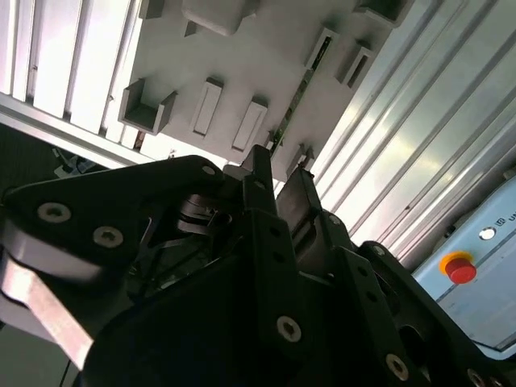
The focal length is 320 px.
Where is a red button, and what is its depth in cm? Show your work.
Location: (461, 272)
Edge pixels: (455, 258), (467, 282)
Span in the image = √((467 - 455)² + (282 - 258)²) = 27 px
Physical span ≈ 3.0 cm
Depth = focal length · physical span / span in the image = 320 · 3.0 / 27 = 35.6 cm
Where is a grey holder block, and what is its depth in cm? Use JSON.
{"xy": [147, 118], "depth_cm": 31.0}
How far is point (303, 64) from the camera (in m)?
0.297
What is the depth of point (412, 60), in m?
0.298
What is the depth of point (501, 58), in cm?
29.4
